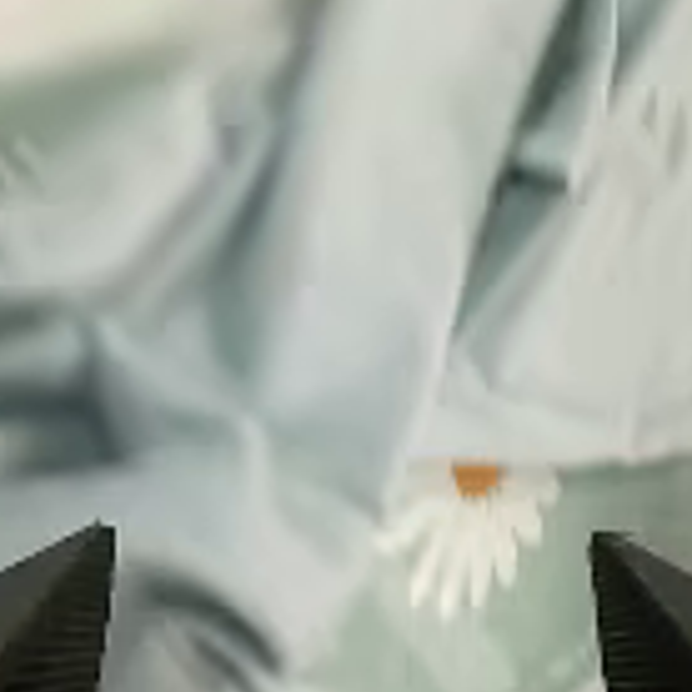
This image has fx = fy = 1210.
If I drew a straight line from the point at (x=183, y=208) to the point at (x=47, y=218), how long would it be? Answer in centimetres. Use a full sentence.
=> The distance separating the point at (x=183, y=208) and the point at (x=47, y=218) is roughly 3.9 centimeters.
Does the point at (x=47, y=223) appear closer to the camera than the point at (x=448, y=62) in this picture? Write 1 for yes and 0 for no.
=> 1
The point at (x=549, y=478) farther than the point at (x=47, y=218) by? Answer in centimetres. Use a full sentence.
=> The front-to-back separation from the point at (x=47, y=218) back to the point at (x=549, y=478) is 18.7 centimeters.
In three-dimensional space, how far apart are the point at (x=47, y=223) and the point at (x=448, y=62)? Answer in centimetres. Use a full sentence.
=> distance from the point at (x=47, y=223) to the point at (x=448, y=62) is roughly 14.8 centimeters
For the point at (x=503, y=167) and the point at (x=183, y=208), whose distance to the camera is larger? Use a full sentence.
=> Of the point at (x=503, y=167) and the point at (x=183, y=208), the one sitting further away is the point at (x=503, y=167).
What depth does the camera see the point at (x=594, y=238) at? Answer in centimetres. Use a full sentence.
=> From the look of it, the point at (x=594, y=238) is 44.9 centimeters from the camera.
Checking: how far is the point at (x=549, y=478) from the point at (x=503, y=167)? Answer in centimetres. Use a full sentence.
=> The Euclidean distance from the point at (x=549, y=478) to the point at (x=503, y=167) measures 12.6 centimeters.
